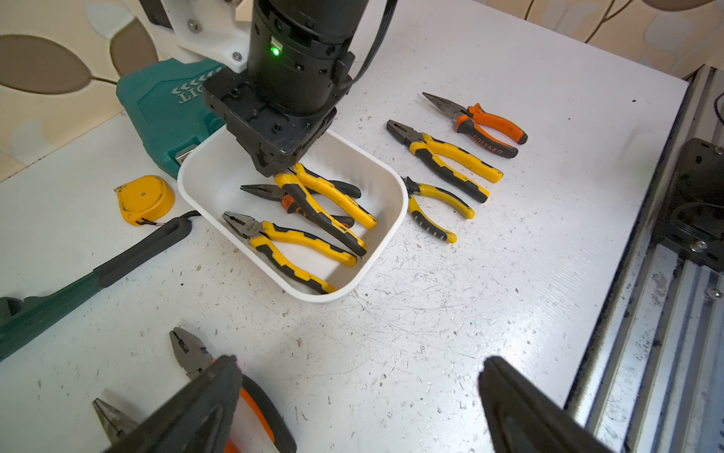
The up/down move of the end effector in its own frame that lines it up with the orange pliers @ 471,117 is 5.1 centimetres up.
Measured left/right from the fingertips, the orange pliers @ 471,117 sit 16.9 centimetres to the right.
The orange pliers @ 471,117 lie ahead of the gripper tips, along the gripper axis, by 35.1 centimetres.
